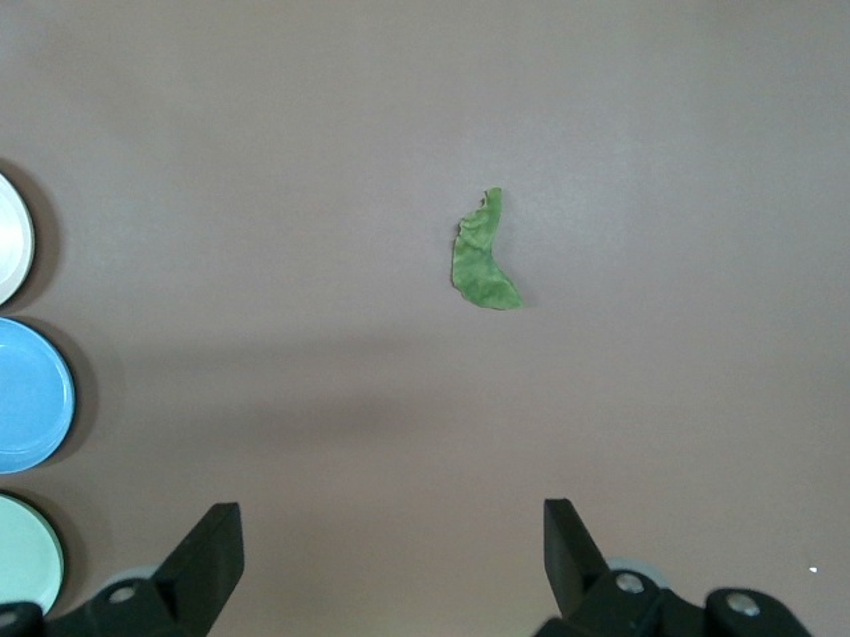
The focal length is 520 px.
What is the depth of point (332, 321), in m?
0.631
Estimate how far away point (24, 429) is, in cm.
64.9
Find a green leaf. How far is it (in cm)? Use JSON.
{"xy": [485, 285], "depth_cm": 61.8}
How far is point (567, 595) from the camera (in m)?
0.124
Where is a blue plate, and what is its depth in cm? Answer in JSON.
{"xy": [36, 385], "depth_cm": 64.2}
